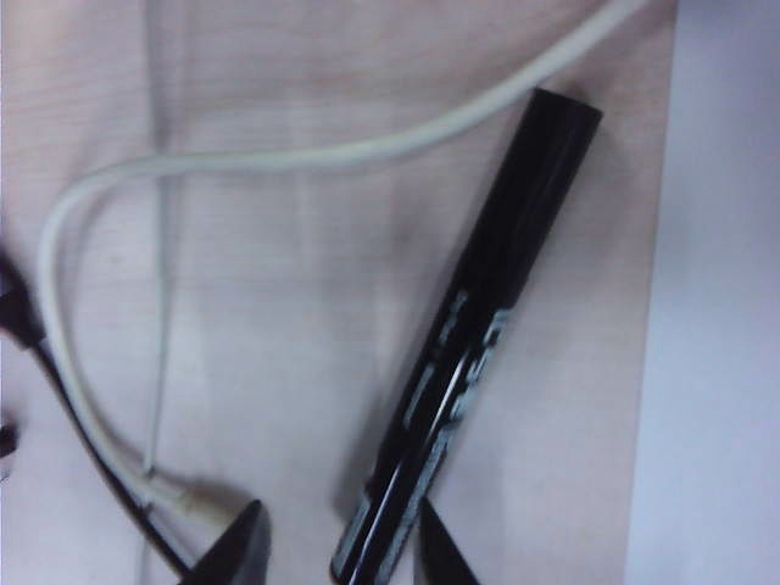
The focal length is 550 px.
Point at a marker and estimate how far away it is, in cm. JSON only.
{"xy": [556, 131], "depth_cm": 11.0}
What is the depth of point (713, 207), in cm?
11.2
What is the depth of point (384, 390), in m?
0.15
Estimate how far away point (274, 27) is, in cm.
14.6
